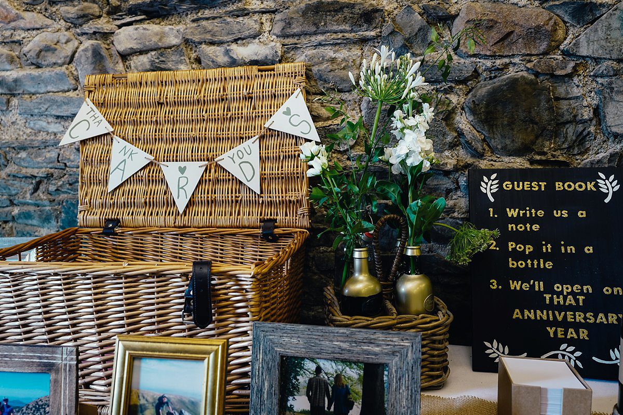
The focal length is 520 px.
- How long is the bunting garland, measured along its longest visible side? A rough figure will do. Don't use digits.
- Sixty-one centimetres
- checking depth order, the wicker basket near x=405, y=324 or the woven wicker lid nearer the camera?
- The wicker basket
- The grey stone near x=511, y=112 — how wide is it in reality? A rough figure will do. Don't use digits.
- Twenty centimetres
- how far the gold bottle near x=361, y=289 from the grey stone near x=511, y=112
A rough figure will do. Don't use digits.
- Fifty-four centimetres
